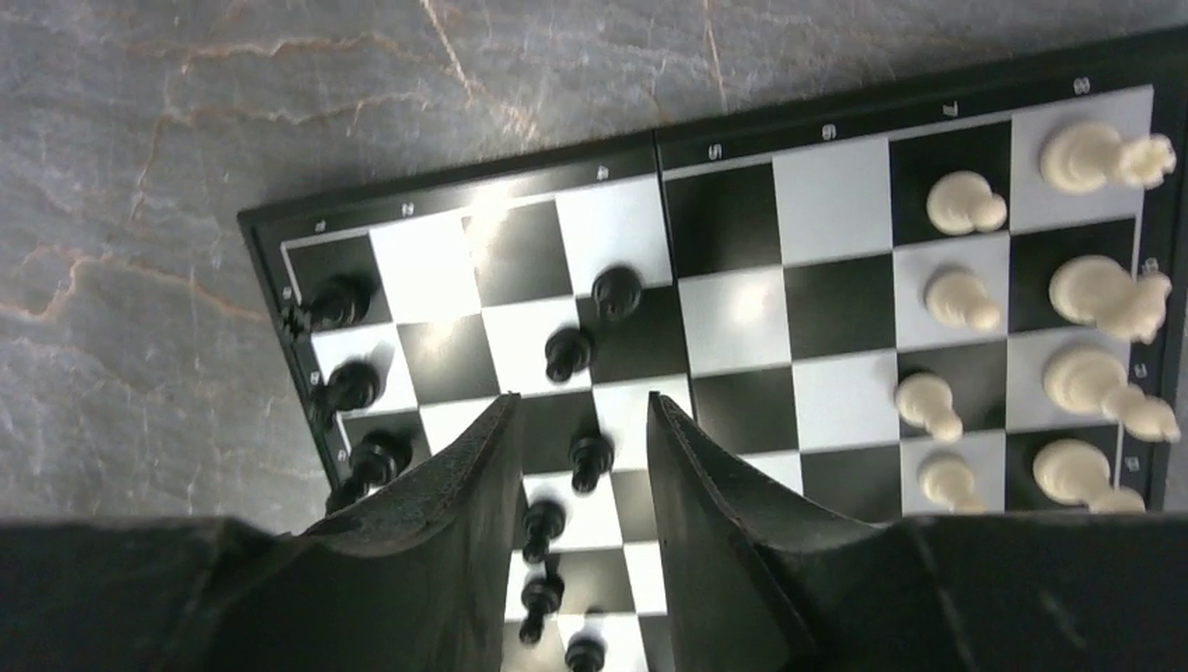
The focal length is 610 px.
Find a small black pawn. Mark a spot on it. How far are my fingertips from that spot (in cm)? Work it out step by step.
Where the fingertips would meet: pixel (583, 408), depth ≈ 14.9 cm
Small black pawn: pixel (547, 511), depth ≈ 21.6 cm
Ahead = object depth - fingertip depth = 21.6 - 14.9 = 6.7 cm
Right of the fingertips ≈ -1.4 cm
Down from the fingertips ≈ 4.5 cm
Distance = sqrt(ahead^2 + right^2 + down^2) = sqrt(6.7^2 + (-1.4)^2 + 4.5^2) = 8.2 cm
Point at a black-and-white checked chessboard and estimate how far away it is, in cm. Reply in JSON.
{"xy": [774, 234], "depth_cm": 18.0}
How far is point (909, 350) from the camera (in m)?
0.18
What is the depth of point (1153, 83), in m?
0.15
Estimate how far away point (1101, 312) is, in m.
0.16
